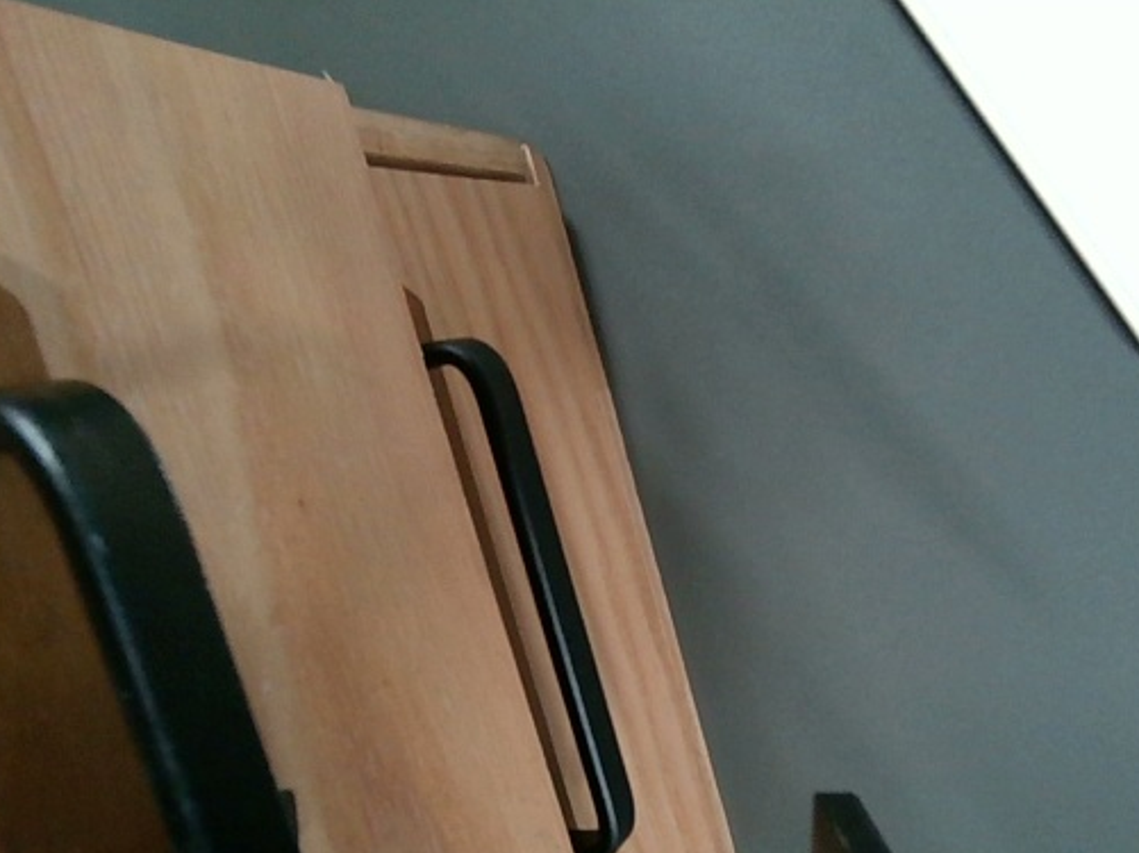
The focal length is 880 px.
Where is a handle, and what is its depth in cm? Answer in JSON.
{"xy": [469, 358], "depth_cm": 25.0}
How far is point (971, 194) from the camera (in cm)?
29.8
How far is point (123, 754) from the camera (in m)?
0.138
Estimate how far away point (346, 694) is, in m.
0.175
